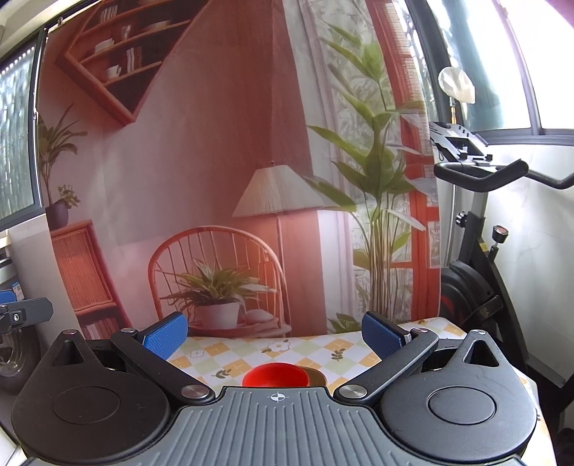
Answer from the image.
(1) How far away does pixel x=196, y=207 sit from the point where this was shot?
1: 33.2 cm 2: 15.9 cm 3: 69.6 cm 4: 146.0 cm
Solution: 3
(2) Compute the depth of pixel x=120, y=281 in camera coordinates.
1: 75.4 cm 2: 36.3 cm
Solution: 1
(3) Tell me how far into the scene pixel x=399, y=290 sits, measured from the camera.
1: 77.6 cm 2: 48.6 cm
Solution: 1
